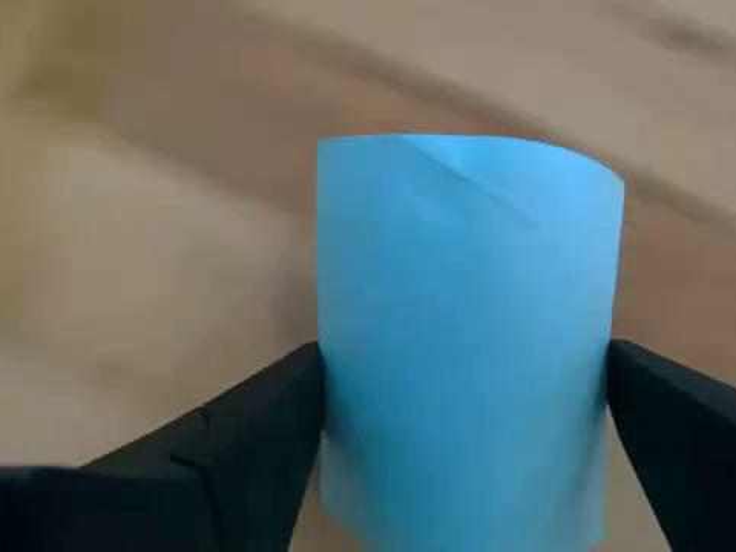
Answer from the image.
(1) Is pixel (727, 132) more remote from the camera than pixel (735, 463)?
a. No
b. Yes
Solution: b
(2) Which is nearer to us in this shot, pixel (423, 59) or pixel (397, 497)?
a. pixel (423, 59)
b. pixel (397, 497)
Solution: b
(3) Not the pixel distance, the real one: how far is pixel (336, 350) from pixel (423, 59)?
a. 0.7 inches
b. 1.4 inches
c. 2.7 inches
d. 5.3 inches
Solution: c
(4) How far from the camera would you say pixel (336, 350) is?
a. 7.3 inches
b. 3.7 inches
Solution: b
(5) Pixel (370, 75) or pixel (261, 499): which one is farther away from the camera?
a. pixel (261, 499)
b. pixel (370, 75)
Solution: b
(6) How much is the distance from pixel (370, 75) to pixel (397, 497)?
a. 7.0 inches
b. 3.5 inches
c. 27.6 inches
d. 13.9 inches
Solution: b
